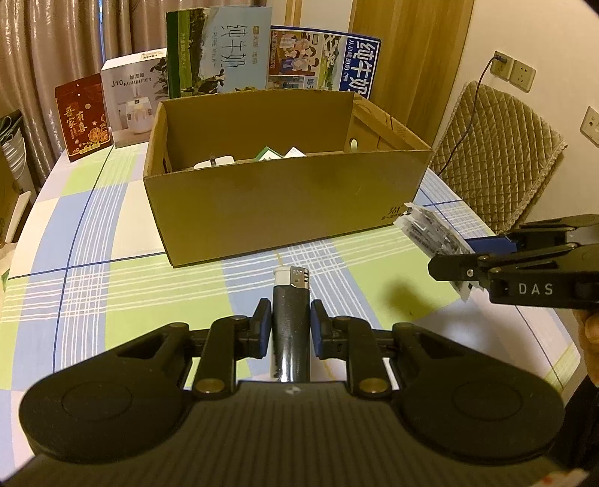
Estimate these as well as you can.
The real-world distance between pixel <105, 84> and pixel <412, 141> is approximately 21.6 inches.
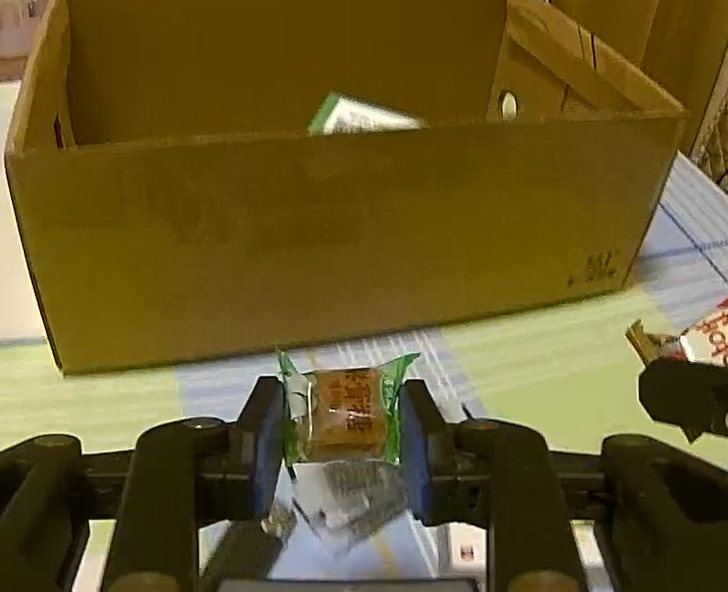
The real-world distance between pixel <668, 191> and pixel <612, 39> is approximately 18.5 inches.
